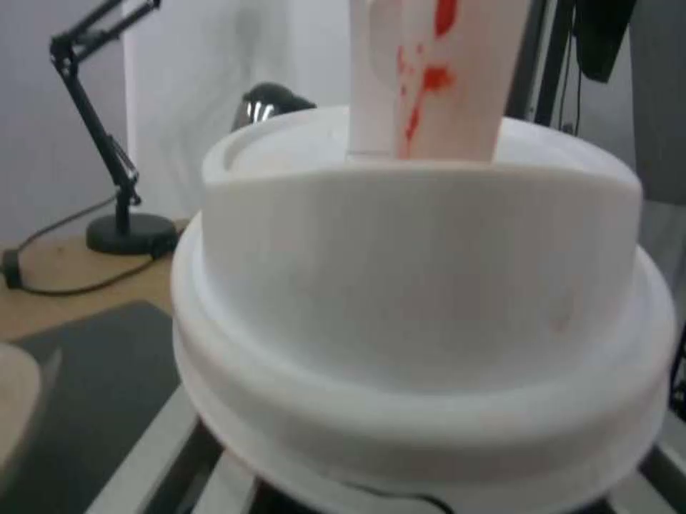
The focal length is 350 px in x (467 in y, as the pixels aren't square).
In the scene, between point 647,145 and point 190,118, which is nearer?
point 190,118

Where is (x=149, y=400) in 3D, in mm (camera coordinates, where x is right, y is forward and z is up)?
(-177, 311, -99)

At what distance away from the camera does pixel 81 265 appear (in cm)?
53.6

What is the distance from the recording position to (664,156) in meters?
1.264

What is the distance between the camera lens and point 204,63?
75.9cm

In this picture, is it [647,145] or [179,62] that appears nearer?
[179,62]

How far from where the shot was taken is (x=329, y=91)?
0.586 m

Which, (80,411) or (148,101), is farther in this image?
(148,101)

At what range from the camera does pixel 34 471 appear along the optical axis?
242mm

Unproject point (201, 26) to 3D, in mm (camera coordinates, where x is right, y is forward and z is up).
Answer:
(-311, 744, 372)

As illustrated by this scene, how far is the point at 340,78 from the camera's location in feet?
1.867

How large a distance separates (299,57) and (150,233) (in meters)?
0.354

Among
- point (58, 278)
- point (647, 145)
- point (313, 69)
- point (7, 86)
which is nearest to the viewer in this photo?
point (58, 278)

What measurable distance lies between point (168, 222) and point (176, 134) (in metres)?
0.256

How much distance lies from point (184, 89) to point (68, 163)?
14.07 inches

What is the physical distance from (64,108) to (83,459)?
0.868 meters

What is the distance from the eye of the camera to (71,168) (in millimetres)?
886

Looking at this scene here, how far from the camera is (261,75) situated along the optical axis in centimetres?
67.1

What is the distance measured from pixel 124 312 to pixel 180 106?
20.34 inches

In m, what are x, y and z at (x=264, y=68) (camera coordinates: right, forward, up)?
(-0.155, 0.664, 0.270)

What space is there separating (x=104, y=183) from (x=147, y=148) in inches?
5.77

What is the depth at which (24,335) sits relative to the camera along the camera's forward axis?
371 millimetres

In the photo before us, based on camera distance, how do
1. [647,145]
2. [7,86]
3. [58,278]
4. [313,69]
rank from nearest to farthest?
[58,278] → [313,69] → [7,86] → [647,145]
